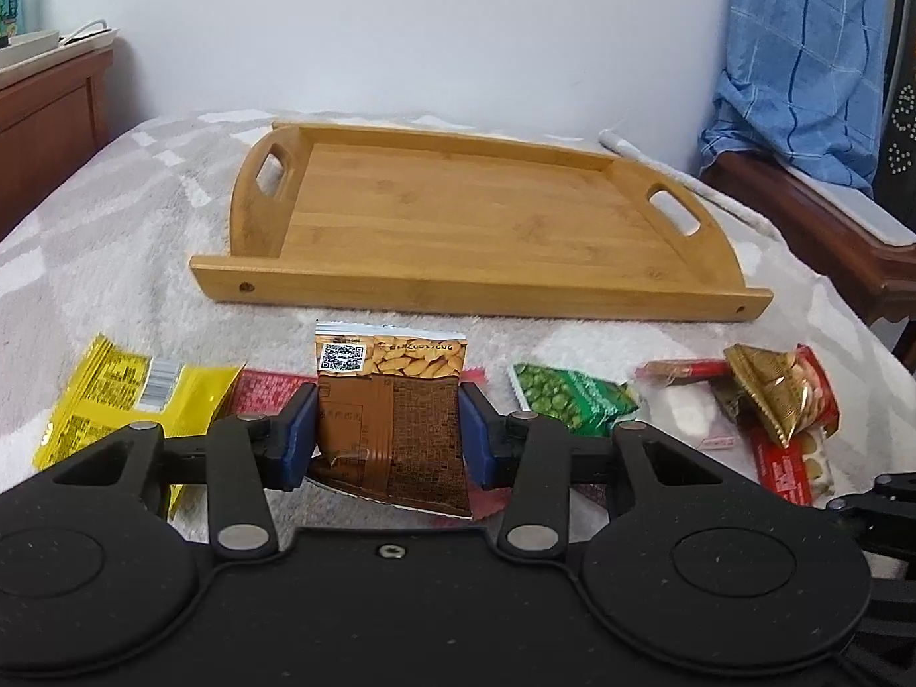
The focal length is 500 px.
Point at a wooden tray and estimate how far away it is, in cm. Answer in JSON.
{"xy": [403, 220], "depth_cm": 34.4}
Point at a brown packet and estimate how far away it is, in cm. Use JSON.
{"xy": [388, 426], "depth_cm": 13.5}
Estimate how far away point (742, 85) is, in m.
0.588
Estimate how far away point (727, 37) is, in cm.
58.7
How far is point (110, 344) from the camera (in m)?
0.213
